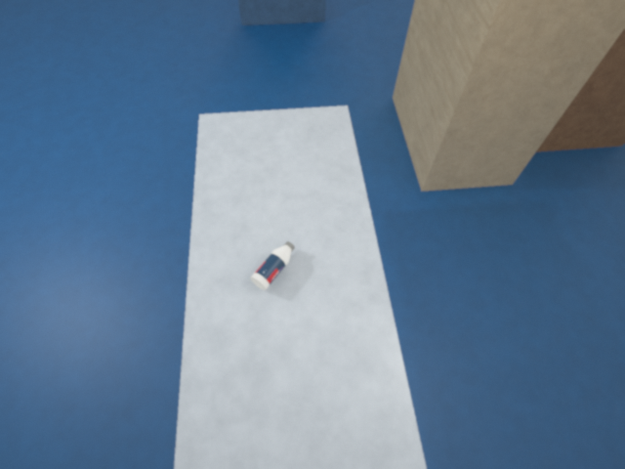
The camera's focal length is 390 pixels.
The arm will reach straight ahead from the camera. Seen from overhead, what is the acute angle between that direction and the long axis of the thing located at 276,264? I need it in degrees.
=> 34°
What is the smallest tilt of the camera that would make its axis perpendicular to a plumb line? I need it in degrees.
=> 59°
